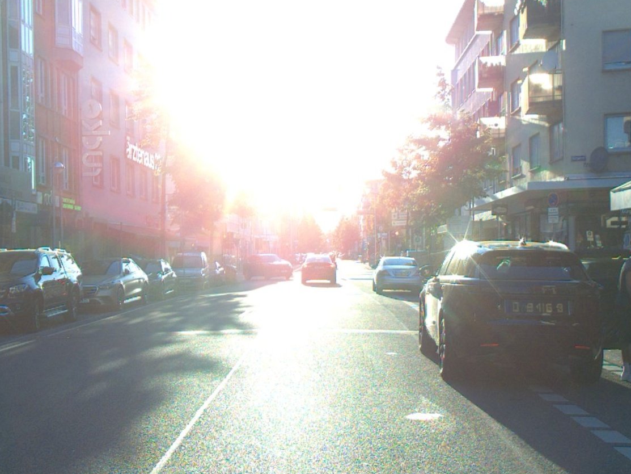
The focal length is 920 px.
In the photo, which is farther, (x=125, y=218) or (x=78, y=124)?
(x=125, y=218)

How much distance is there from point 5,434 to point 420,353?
7371 millimetres

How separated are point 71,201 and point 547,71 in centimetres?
1955

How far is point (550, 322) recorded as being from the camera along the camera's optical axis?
1041 cm

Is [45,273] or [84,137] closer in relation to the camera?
[45,273]

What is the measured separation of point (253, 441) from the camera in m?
7.37

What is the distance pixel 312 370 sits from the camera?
1185cm

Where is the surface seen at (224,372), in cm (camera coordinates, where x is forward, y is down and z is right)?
(1170, 165, -117)

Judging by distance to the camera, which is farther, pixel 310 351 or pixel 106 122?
pixel 106 122

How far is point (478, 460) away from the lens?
273 inches

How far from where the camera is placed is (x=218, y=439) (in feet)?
24.6

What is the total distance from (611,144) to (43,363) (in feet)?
91.1

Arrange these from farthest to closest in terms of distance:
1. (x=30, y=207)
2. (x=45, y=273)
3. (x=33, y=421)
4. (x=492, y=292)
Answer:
(x=30, y=207)
(x=45, y=273)
(x=492, y=292)
(x=33, y=421)

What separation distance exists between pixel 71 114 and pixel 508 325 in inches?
1178

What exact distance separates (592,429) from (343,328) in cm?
1029

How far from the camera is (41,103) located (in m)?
33.7

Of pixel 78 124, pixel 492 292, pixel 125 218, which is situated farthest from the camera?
pixel 125 218

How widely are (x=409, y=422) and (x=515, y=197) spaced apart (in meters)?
33.9

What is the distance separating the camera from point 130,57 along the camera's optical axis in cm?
4946

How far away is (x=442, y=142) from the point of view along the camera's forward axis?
3872cm

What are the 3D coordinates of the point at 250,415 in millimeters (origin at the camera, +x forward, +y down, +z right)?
(8475, 1577, -603)

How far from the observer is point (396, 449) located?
23.7 ft

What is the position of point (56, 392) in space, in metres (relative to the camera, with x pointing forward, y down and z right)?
(10.41, 1.70, -2.98)
